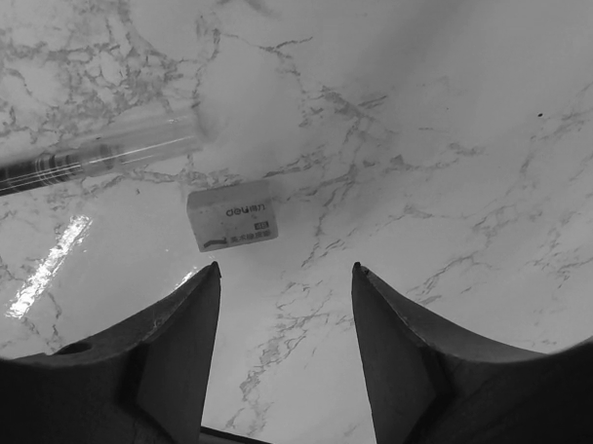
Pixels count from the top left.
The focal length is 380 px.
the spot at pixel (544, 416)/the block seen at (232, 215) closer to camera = the spot at pixel (544, 416)
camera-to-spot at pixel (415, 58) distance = 0.132 m
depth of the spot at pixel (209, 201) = 0.143 m
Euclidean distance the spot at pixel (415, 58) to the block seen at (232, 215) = 0.086 m
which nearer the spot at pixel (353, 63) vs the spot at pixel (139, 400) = the spot at pixel (139, 400)
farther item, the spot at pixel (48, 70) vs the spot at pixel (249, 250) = the spot at pixel (249, 250)
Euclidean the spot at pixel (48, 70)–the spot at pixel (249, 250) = 0.099 m
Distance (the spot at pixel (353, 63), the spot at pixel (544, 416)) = 0.116 m
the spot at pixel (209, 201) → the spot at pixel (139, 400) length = 0.084 m
